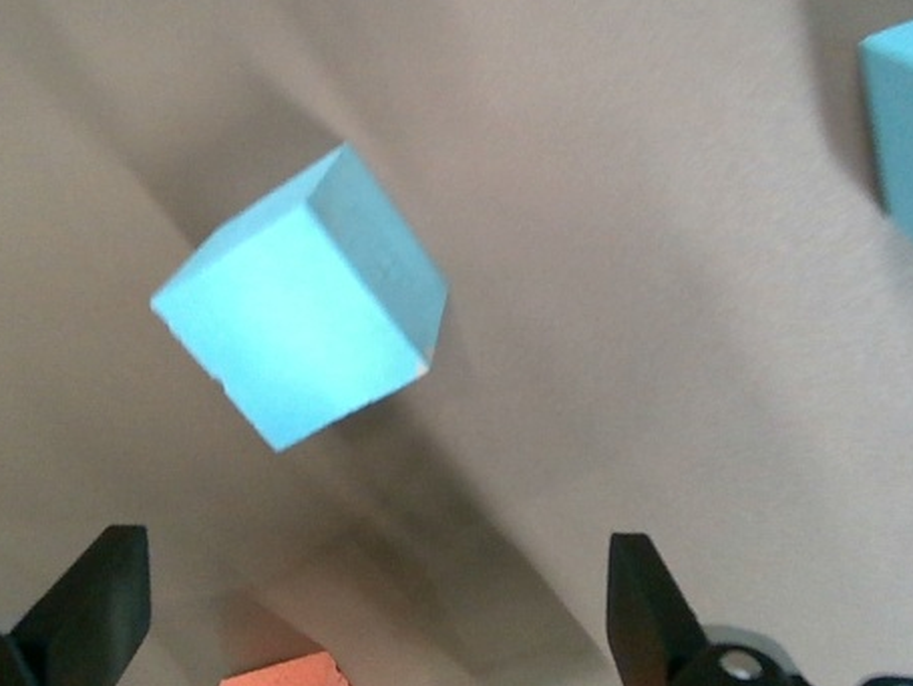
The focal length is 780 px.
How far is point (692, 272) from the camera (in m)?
0.265
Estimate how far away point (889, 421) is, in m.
0.282
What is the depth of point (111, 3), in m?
0.246
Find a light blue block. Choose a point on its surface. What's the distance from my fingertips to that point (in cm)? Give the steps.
Where the fingertips would meet: at (379, 570), depth ≈ 16.4 cm
Light blue block: at (308, 306), depth ≈ 21.9 cm
Forward = object depth − fingertip depth = 21.9 − 16.4 = 5.5 cm
Right of the fingertips ≈ -2.3 cm
Down from the fingertips ≈ -5.4 cm
Straight-line distance = √(forward² + right² + down²) = √(5.5² + (-2.3)² + (-5.4)²) = 8.0 cm
